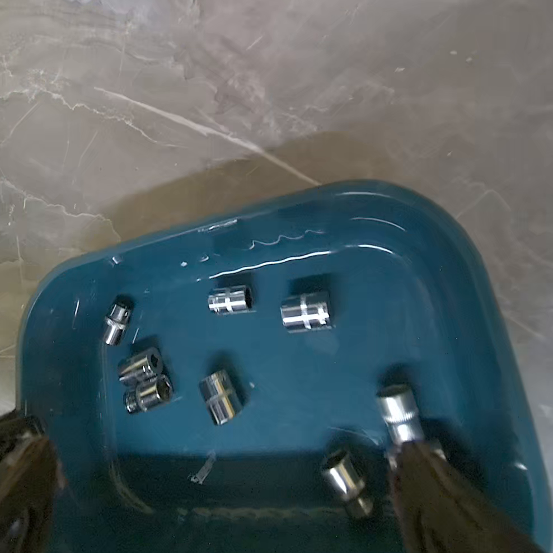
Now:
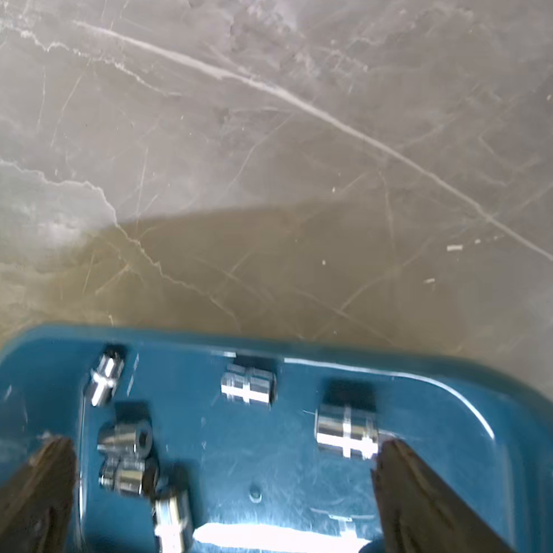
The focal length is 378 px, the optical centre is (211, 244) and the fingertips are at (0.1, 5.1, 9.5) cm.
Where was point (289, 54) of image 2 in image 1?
[258, 116]
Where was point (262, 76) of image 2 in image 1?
[237, 134]
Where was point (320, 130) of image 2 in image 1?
[280, 176]
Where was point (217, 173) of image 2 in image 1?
[201, 209]
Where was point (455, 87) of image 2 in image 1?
[381, 144]
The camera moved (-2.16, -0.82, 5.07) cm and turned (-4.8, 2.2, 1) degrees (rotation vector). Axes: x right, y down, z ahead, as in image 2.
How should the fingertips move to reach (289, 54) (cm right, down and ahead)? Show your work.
In image 1: (258, 116)
Lens distortion: small
Corrected for the turn = (258, 116) rotated by (4.8, -2.2, -1) degrees = (242, 79)
Parallax in x = 242 − 289 = -47 px
Pixels from centre = 242 − 211 = 31 px
Depth = (focal length × move right − pixels from centre × move ahead) ÷ parallax = (378 × (-2.16) − 31 × 5.07) ÷ (-47) = (-816.48 − 157.17) ÷ (-47) = -973.65 ÷ (-47) = 20.7 cm
Right of the camera ≈ 4.2 cm
Down from the camera ≈ -9.7 cm
Offset = (right, down, depth) − fingertips = (4.2, -9.7, 20.7) − (0.1, 5.1, 9.5) = (4.1, -14.8, 11.2) cm
Between the fingers? no
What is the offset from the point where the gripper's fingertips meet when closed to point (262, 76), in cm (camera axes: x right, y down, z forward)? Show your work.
In image 1: (237, 134)
Lens distortion: small
Corrected for the turn = (237, 134) rotated by (4.8, -2.2, -1) degrees = (221, 99)
Parallax in x = 221 − 262 = -41 px
Pixels from centre = 221 − 211 = 10 px
Depth = (focal length × move right − pixels from centre × move ahead) ÷ parallax = (378 × (-2.16) − 10 × 5.07) ÷ (-41) = (-816.48 − 50.7) ÷ (-41) = -867.18 ÷ (-41) = 21.2 cm
Right of the camera ≈ 2.8 cm
Down from the camera ≈ -8.7 cm
Offset = (right, down, depth) − fingertips = (2.8, -8.7, 21.2) − (0.1, 5.1, 9.5) = (2.7, -13.8, 11.7) cm
Between the fingers? no
